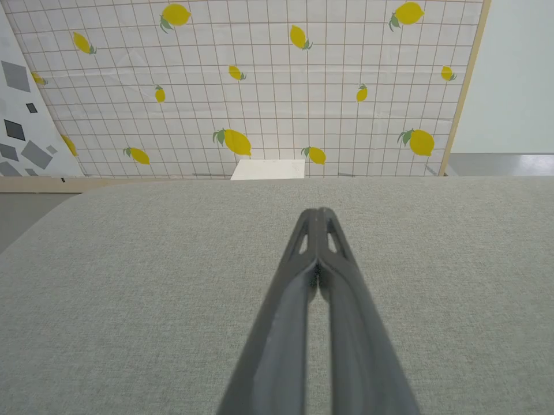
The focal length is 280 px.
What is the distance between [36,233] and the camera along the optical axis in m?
0.391

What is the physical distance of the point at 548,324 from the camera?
7.95 inches

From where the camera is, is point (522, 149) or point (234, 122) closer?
point (234, 122)

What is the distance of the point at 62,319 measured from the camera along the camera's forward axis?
260mm

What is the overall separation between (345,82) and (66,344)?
79.8cm

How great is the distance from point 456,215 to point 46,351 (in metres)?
0.420

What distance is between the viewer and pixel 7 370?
0.227 m

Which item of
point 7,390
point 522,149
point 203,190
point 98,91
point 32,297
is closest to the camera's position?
point 7,390

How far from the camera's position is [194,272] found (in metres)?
0.285

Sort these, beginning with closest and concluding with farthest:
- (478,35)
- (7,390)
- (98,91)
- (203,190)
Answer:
(7,390), (203,190), (478,35), (98,91)

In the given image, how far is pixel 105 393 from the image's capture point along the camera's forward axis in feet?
0.672

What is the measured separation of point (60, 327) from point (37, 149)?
1.049 meters

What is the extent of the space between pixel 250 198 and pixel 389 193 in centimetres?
19.1

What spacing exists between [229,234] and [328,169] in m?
0.679

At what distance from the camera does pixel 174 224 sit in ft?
1.168

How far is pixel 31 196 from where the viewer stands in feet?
3.814

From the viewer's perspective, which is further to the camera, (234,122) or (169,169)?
(169,169)

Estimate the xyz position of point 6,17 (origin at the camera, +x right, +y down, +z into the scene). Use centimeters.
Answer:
(-72.7, -51.0, 75.9)

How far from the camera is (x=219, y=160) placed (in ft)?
3.206

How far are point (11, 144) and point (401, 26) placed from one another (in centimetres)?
130.8

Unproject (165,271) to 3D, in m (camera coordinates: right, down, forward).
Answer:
(-0.110, 0.063, 0.293)

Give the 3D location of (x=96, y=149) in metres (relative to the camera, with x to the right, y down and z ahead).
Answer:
(-0.614, -0.199, 1.004)

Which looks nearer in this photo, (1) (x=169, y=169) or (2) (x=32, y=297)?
(2) (x=32, y=297)
